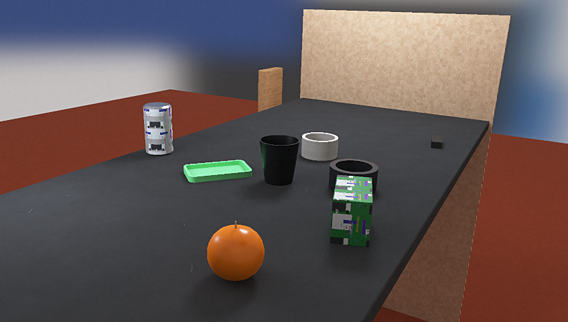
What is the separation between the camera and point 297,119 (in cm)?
158.0

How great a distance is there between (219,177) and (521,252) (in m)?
2.139

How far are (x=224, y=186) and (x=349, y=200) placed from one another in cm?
33.4

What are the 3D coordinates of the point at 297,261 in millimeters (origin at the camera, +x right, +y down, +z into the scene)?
(19, 147, 692)

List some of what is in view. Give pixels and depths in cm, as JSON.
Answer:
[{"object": "can", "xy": [158, 129], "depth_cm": 112.7}, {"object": "tray", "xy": [217, 171], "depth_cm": 104.8}, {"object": "block", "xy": [436, 141], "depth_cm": 128.1}]

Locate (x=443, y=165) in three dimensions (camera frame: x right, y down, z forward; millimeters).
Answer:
(390, 11, 1146)

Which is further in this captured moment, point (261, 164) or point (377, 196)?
point (261, 164)

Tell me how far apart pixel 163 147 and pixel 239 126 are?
0.359 meters

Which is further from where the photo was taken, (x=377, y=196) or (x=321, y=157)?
(x=321, y=157)

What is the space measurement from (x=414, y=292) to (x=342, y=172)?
121.5 cm

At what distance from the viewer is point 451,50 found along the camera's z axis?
1633 mm

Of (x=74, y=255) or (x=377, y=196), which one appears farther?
(x=377, y=196)

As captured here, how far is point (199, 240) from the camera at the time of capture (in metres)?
0.744

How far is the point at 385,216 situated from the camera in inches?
33.54

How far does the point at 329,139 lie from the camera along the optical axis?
1212mm

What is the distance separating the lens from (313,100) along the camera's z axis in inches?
75.27

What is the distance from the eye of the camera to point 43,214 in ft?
2.687

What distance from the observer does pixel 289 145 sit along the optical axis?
0.947 metres
